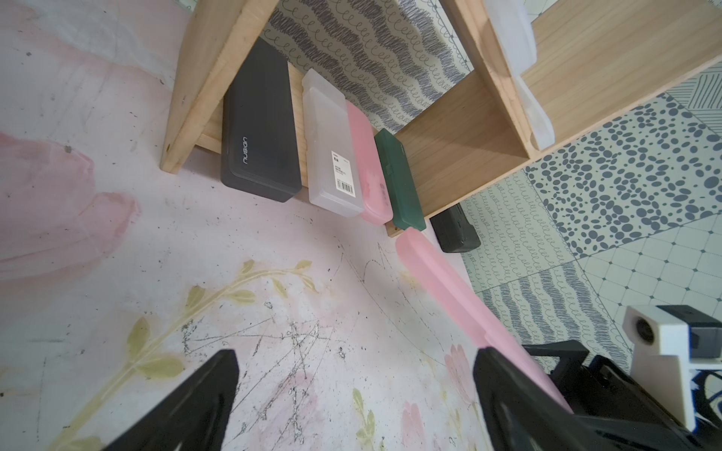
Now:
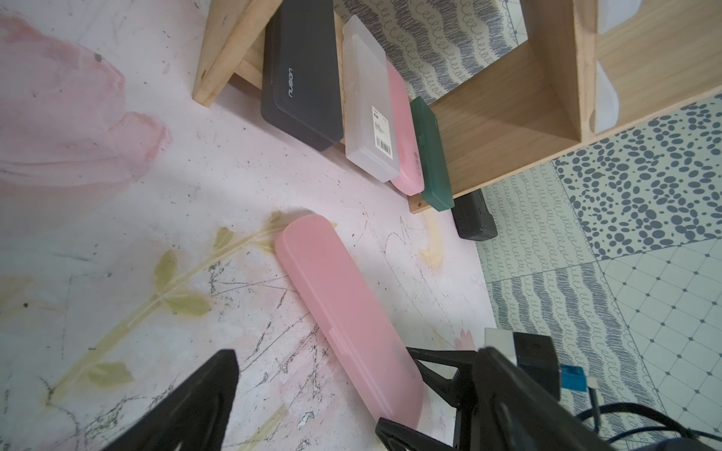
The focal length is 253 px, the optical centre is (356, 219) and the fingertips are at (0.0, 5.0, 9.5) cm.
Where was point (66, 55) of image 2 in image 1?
[38, 153]
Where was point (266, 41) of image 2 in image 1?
[224, 112]
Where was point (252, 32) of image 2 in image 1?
[206, 112]
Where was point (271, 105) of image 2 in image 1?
[228, 172]
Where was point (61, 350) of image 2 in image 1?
[36, 432]
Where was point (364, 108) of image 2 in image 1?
[323, 155]
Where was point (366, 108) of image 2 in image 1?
[325, 155]
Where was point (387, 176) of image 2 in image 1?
[352, 213]
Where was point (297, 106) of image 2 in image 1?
[252, 170]
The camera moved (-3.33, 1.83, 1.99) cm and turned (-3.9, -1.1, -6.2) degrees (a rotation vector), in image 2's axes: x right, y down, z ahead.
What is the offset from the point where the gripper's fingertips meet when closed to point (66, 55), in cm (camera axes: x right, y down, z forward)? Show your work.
Match in image 1: (38, 153)
Lens distortion: small, but non-square pixels can throw off triangulation
Estimated depth ≈ 16.9 cm
Right of the camera ≈ -19.4 cm
Down from the camera ≈ -10.3 cm
From the fingertips = (right, down, depth) - fingertips = (-19.4, -10.3, 16.9) - (0.0, 5.0, 9.5) = (-19.4, -15.3, 7.4) cm
Between the fingers? no
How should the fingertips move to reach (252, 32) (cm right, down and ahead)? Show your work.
Match in image 1: (206, 112)
Lens distortion: small, but non-square pixels can throw off triangulation
Estimated depth ≈ 18.1 cm
Right of the camera ≈ -7.4 cm
Down from the camera ≈ -12.5 cm
From the fingertips = (right, down, depth) - fingertips = (-7.4, -12.5, 18.1) - (0.0, 5.0, 9.5) = (-7.4, -17.5, 8.6) cm
Between the fingers? no
